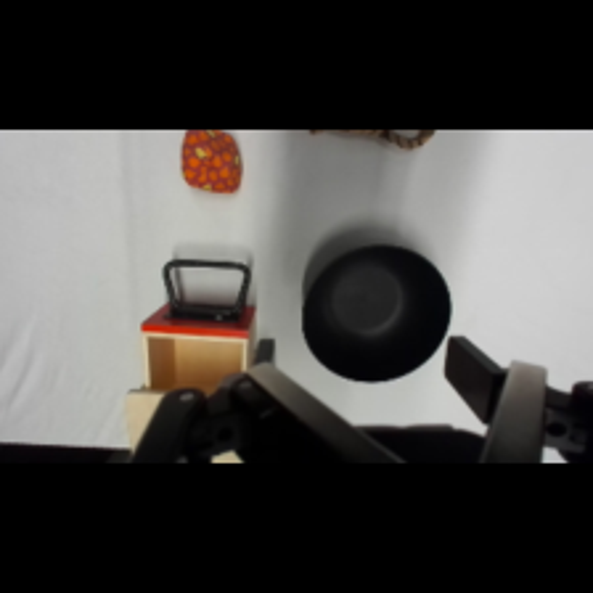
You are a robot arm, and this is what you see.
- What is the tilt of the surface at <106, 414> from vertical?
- 90 deg
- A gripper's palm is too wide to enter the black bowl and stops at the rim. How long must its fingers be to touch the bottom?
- 5.9 centimetres
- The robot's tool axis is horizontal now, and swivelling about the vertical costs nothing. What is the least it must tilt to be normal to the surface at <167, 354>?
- 2 deg
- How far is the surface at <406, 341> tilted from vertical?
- 26 deg
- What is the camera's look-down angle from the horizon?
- 72 deg
